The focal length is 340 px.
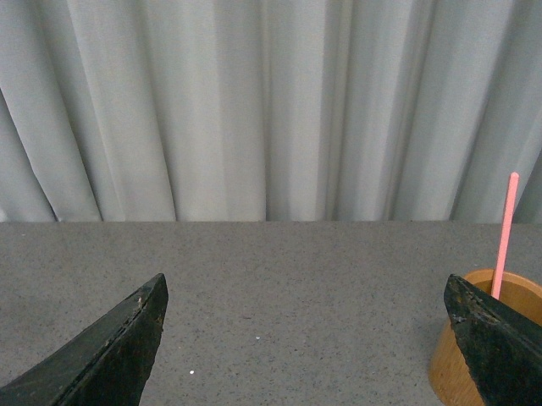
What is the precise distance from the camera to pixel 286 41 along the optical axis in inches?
20.02

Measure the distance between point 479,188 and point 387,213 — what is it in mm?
181

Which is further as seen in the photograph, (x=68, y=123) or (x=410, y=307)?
(x=68, y=123)

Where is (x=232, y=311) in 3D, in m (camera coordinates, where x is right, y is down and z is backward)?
(-0.052, 0.140, -0.451)

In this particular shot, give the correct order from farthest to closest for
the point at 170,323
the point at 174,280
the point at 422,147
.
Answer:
1. the point at 422,147
2. the point at 174,280
3. the point at 170,323

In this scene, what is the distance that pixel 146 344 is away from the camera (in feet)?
0.28

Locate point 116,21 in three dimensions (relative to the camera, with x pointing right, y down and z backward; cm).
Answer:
(-21.2, -25.4, -45.6)

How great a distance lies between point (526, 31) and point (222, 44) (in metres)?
0.46

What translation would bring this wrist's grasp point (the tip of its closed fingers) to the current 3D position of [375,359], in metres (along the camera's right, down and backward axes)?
(0.113, 0.156, -0.290)

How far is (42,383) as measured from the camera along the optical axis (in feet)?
0.20

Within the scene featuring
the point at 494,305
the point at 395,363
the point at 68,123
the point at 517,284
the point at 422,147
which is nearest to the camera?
the point at 494,305

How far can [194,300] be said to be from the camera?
468 mm

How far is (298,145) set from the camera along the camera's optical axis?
580 mm

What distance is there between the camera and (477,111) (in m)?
0.54

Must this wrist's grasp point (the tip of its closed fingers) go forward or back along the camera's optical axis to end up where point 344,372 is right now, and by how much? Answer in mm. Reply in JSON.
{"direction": "forward", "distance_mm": 277}

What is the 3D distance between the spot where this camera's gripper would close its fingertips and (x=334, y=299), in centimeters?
39.1

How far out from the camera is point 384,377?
37.1 centimetres

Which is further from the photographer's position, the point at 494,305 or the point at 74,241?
the point at 74,241

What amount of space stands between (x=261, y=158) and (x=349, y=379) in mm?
373

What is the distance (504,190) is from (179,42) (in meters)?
0.61

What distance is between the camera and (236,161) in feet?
1.89

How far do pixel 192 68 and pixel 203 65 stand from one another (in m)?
0.02

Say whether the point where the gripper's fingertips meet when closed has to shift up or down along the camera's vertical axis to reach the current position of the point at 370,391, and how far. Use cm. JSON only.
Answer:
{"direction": "down", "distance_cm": 17.5}

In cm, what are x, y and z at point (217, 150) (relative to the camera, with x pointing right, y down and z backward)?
(-9.0, -9.5, -56.2)

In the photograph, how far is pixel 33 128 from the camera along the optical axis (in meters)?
0.52

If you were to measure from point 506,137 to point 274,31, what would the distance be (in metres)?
0.43

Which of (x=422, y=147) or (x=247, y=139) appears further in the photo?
(x=422, y=147)
